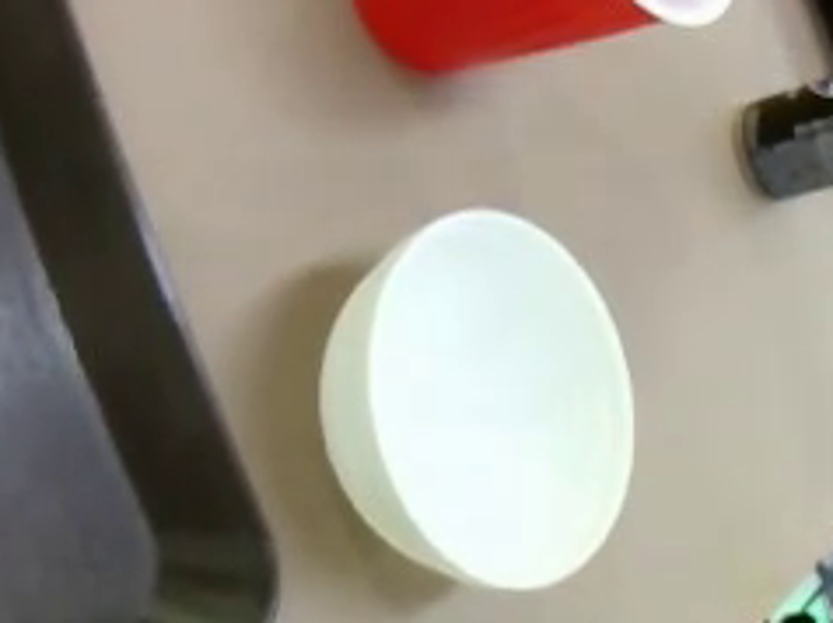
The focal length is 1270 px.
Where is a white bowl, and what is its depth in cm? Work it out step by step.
Pixel: (474, 372)
Endpoints: (477, 211), (477, 582)
Size in the image = 582 - 211 = 371 px
Actual size ≈ 10.8 cm
Depth = focal length * actual size / size in the image = 1270 * 10.8 / 371 = 37.0 cm
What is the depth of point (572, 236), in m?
0.48
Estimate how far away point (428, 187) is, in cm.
42.8
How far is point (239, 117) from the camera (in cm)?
36.8
